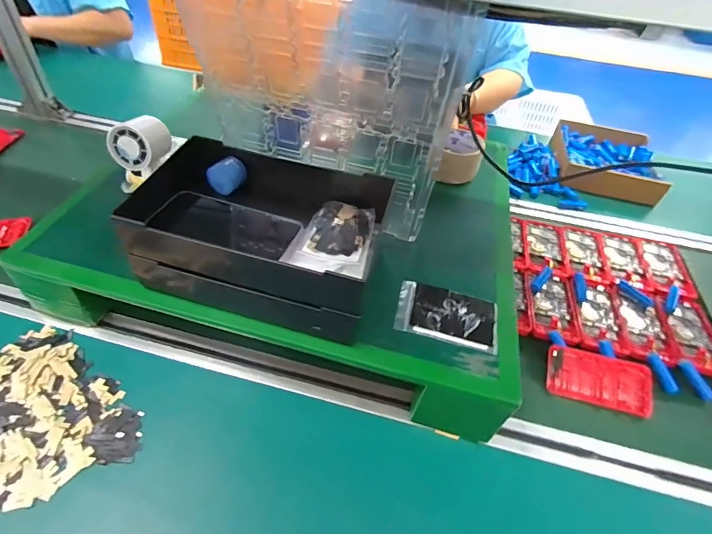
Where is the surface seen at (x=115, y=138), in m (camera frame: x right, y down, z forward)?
(-0.312, -0.167, 0.510)

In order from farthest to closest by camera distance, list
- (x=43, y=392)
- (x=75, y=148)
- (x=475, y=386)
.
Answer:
(x=75, y=148)
(x=43, y=392)
(x=475, y=386)

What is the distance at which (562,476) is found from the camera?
507 mm

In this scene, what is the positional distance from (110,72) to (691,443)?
1.549 m

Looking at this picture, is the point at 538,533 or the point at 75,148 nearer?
the point at 538,533

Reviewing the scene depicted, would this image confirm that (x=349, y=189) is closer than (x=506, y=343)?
No

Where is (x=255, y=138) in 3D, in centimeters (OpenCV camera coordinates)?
(-11.9, -15.3, 47.5)

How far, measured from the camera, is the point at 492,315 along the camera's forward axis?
485 millimetres

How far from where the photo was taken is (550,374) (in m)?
0.563

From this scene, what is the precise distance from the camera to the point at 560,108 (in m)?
1.950

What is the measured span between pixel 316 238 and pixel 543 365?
1.160 feet

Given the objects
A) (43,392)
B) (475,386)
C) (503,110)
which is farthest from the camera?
(503,110)

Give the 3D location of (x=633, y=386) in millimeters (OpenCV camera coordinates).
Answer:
(346, 147, 551)

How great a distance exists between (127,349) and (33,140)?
1.938 feet

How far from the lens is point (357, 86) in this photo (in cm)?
39.8

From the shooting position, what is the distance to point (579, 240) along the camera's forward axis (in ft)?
2.375

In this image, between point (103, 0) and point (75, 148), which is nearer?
point (75, 148)

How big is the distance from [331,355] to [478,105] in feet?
2.184

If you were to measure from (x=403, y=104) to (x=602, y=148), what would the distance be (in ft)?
2.450

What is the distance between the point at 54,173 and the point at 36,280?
20.23 inches

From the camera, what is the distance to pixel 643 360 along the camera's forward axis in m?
0.581

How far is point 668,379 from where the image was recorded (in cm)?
56.7

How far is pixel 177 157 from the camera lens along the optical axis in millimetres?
445
